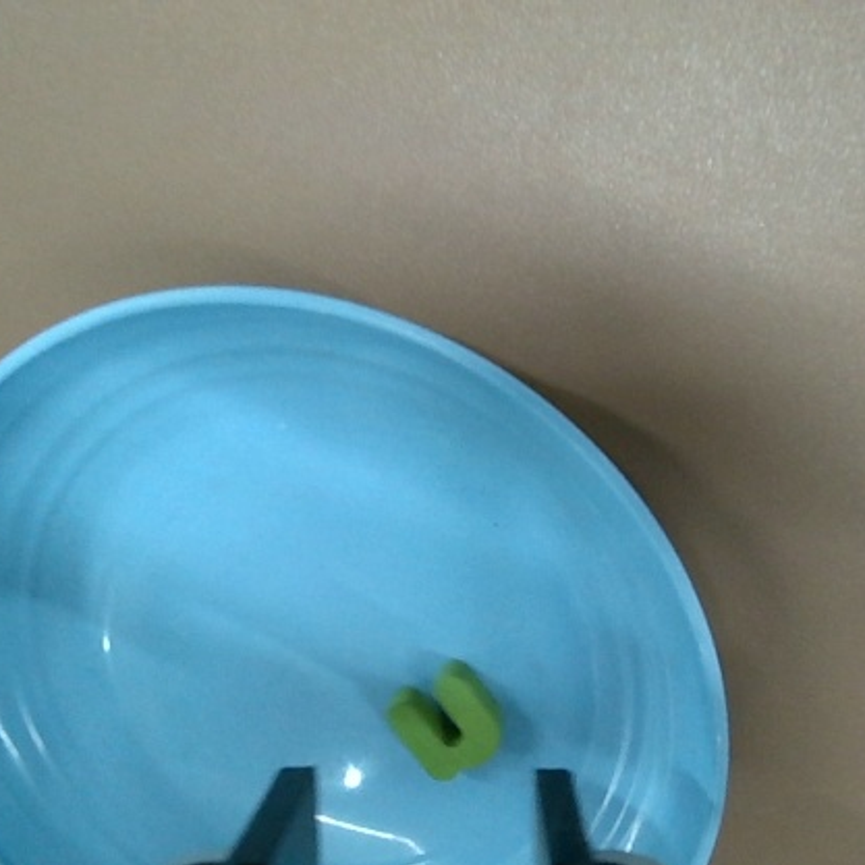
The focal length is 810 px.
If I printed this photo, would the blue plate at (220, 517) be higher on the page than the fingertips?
Yes.
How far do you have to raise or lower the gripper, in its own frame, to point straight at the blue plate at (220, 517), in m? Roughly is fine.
Move 0.06 m up.
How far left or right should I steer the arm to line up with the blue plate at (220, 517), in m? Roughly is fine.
It comes to 0.05 m to the left.
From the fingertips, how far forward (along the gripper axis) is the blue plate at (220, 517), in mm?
Looks like 30 mm.
